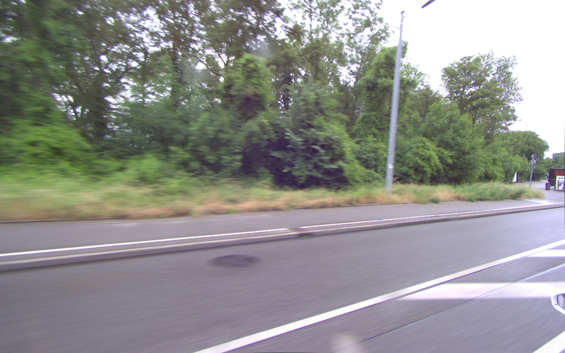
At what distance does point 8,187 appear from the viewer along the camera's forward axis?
7.34 meters

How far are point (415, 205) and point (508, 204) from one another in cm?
640

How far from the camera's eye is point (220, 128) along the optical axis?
13621 millimetres

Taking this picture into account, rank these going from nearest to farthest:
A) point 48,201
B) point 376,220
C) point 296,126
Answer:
1. point 48,201
2. point 376,220
3. point 296,126

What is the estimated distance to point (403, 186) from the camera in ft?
51.0

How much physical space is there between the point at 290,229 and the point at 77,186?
6.59 m

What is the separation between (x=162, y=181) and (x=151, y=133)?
390 centimetres

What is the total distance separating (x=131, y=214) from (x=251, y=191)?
176 inches

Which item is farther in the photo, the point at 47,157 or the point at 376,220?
the point at 47,157

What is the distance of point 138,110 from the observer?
44.7 ft

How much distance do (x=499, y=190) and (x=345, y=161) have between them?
499 inches

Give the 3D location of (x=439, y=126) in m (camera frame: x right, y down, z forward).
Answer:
(13.05, -4.27, 24.43)

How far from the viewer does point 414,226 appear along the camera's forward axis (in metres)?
8.92

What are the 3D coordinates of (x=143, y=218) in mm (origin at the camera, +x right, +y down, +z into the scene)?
(-3738, 1004, 7658)

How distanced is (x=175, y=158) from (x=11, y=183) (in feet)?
18.6

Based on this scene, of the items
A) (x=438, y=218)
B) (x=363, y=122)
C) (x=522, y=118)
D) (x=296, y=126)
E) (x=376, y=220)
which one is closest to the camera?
(x=376, y=220)

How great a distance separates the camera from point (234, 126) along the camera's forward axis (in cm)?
1466

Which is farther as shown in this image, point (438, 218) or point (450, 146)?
point (450, 146)

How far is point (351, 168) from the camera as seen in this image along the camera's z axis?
52.3 ft

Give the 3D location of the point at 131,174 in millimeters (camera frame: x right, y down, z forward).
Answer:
(-5435, -151, 10262)

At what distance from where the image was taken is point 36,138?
11.3m

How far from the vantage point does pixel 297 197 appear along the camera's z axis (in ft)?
35.9
